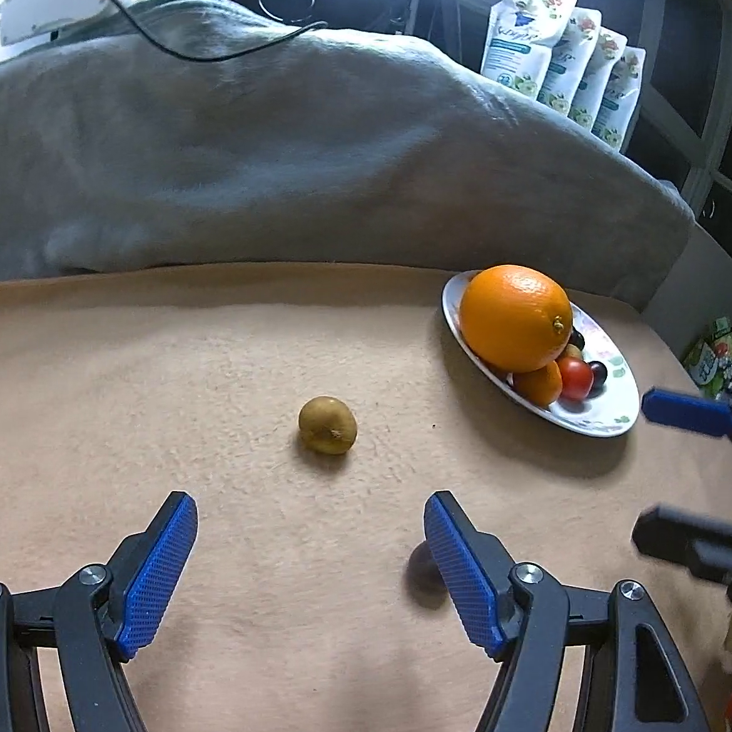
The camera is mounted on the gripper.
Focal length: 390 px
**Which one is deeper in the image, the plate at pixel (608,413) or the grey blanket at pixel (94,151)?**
the plate

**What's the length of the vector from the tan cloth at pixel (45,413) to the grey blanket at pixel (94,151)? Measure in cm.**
Close to 16.3 centimetres.

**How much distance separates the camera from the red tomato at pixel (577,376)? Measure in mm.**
Approximately 225 millimetres.

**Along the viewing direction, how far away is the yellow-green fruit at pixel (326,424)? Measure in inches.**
Looks like 6.9 inches.

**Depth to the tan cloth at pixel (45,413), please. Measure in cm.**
Approximately 17.6 centimetres.

